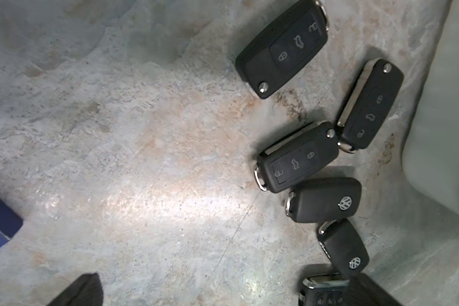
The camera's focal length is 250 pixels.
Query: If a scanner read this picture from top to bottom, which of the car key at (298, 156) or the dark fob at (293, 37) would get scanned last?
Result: The car key
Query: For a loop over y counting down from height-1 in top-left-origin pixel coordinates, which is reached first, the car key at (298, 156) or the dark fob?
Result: The car key
